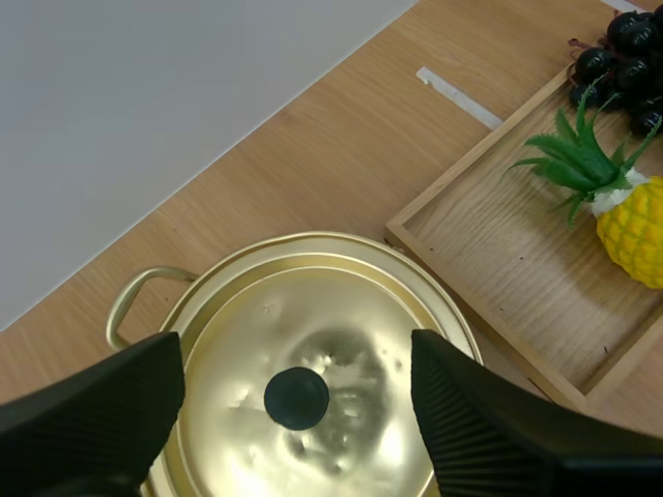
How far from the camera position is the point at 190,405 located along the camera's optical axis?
0.203 m

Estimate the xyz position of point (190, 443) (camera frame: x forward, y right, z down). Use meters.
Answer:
(0.196, -0.073, 0.096)

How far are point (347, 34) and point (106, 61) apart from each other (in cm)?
19.6

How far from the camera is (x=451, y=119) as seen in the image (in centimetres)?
32.1

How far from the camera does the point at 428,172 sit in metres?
0.307

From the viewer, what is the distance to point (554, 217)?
27.5 cm

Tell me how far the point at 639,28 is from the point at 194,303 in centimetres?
33.0

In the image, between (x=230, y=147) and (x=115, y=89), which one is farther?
(x=230, y=147)

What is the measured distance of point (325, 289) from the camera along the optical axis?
0.699 ft

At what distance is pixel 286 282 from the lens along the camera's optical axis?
217 millimetres

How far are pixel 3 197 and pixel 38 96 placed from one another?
6.7 cm

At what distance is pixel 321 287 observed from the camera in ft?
0.702

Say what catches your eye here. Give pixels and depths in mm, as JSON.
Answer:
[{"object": "black knob", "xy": [296, 399], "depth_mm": 167}]

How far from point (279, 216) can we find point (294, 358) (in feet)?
0.450

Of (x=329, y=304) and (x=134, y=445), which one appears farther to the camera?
(x=329, y=304)

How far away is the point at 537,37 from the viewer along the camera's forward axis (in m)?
0.339

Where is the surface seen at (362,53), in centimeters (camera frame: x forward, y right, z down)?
(35.5, 2.1, -17.2)

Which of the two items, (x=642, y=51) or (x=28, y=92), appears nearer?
(x=28, y=92)
